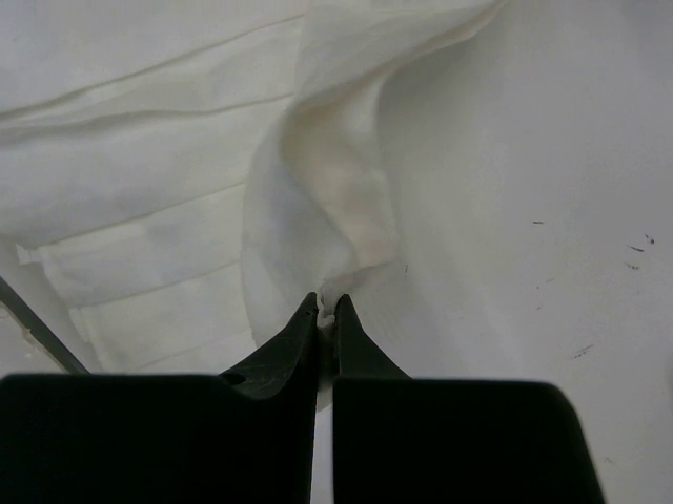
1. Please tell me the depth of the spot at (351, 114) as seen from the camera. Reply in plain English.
The spot at (351, 114) appears at a camera distance of 25.5 centimetres.
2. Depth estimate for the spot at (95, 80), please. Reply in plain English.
The spot at (95, 80) has a depth from the camera of 24.3 centimetres.
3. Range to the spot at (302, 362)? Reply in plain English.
From the viewpoint of this photo, the spot at (302, 362) is 8.6 centimetres away.
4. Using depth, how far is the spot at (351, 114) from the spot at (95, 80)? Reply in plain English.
From the spot at (351, 114) to the spot at (95, 80) it is 15.5 centimetres.
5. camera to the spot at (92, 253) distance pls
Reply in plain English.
In camera coordinates, the spot at (92, 253) has a depth of 27.8 centimetres.
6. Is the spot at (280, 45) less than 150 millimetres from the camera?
No.
